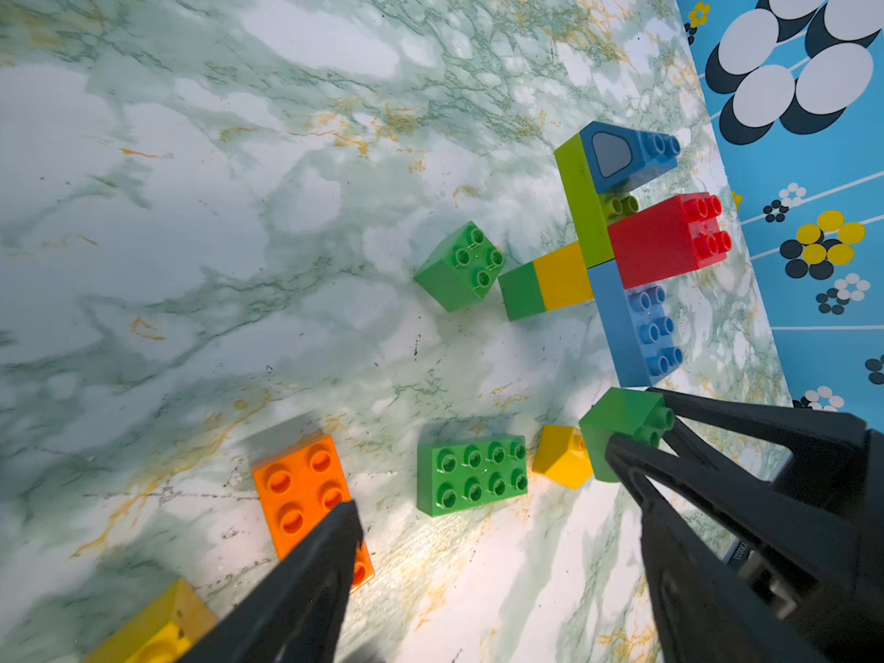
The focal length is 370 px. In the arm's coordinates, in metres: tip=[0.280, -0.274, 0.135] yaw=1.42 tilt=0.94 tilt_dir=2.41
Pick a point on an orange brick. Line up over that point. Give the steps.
Orange brick: at (301, 487)
Spot straight below the gripper: (349, 473)
Error right in the picture ~ -0.025 m
Error up in the picture ~ -0.002 m
Picture right, in the arm's axes = (cos(yaw), sin(yaw)) = (cos(1.42), sin(1.42)) = (0.150, 0.989)
Picture up, in the arm's axes = (-sin(yaw), cos(yaw)) = (-0.989, 0.150)
Move = error right * picture right + error up * picture up = -0.025 * (0.150, 0.989) + (-0.002) * (-0.989, 0.150) = (-0.002, -0.025) m
Goal = tip + move = (0.280, -0.274) + (-0.002, -0.025) = (0.278, -0.299) m
Length of the move = sqrt((-0.002)**2 + (-0.025)**2) = 0.025 m
Lined up already (within 0.02 m)? 0.025 >= 0.02, so no
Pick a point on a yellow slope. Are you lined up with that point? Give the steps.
Yellow slope: at (562, 457)
Spot straight below the gripper: (349, 473)
Error right in the picture ~ 0.125 m
Error up in the picture ~ 0.003 m
Picture right, in the arm's axes = (cos(yaw), sin(yaw)) = (cos(1.42), sin(1.42)) = (0.150, 0.989)
Picture up, in the arm's axes = (-sin(yaw), cos(yaw)) = (-0.989, 0.150)
Move = error right * picture right + error up * picture up = 0.125 * (0.150, 0.989) + 0.003 * (-0.989, 0.150) = (0.016, 0.124) m
Goal = tip + move = (0.280, -0.274) + (0.016, 0.124) = (0.296, -0.150) m
Length of the move = sqrt(0.016**2 + 0.124**2) = 0.125 m
Lined up (within 0.02 m)? 0.125 >= 0.02, so no
